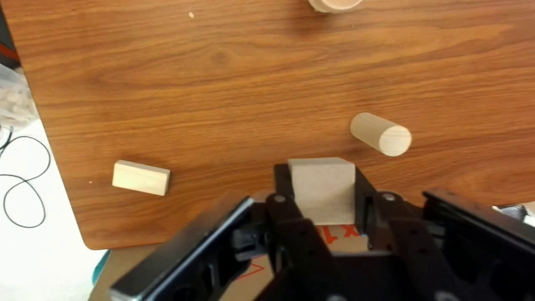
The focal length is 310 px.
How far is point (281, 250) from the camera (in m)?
0.099
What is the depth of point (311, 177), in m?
0.158
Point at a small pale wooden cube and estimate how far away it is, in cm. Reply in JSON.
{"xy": [324, 192], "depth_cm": 15.7}
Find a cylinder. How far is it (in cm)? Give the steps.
Position in the image: (380, 133)
Endpoints: (374, 148), (386, 119)
Span in pixels = √((386 − 374)² + (148 − 119)²) = 31 px
True span ≈ 3.2 cm
Distance from the camera = focal length × true span ÷ span in pixels = 310 × 3.2 ÷ 31 = 32.0 cm
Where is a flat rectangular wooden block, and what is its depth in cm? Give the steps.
Position in the image: (141, 177)
Endpoints: (113, 172), (168, 183)
Span in pixels = √((168 − 113)² + (183 − 172)²) = 56 px
True span ≈ 6.5 cm
Distance from the camera = focal length × true span ÷ span in pixels = 310 × 6.5 ÷ 56 = 36.0 cm
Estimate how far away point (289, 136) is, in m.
0.373
